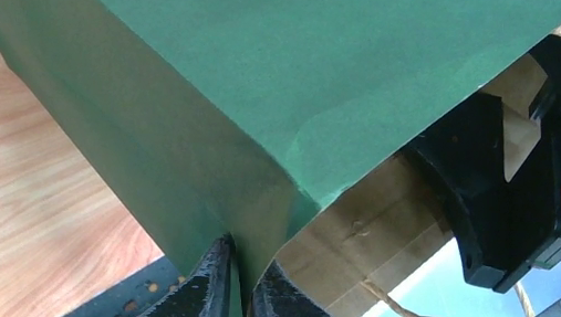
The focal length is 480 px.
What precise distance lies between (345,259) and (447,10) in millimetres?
114

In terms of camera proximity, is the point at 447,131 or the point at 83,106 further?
the point at 447,131

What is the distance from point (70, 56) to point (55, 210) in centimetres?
16.2

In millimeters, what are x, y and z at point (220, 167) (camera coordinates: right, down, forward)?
(-16, 2, 128)

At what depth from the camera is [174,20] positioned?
0.128 meters

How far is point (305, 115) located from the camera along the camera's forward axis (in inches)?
4.52

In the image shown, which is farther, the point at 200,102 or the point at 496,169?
the point at 496,169

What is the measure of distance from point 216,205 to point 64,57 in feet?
0.306

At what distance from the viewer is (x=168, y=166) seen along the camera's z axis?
15.5 centimetres

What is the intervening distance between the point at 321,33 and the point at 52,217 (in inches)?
9.74

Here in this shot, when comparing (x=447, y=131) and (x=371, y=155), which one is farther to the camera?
(x=447, y=131)

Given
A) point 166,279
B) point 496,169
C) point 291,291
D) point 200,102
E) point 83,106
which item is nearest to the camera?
point 291,291

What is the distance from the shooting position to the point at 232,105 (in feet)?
0.378

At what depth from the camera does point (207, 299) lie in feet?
0.297

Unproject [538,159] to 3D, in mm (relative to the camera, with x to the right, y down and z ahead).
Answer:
(107, 1, 207)

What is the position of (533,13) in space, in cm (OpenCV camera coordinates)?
(6.6, -3.8, 13.3)

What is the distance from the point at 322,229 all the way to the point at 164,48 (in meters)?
0.120

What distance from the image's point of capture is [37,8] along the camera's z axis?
0.176 m

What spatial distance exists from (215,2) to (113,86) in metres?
0.050

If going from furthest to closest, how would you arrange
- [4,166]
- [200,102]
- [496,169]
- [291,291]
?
[4,166] > [496,169] > [200,102] > [291,291]

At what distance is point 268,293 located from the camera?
3.76 inches

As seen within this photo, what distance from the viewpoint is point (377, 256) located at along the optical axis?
0.213 metres

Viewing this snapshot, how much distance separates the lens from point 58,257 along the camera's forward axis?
0.303 m
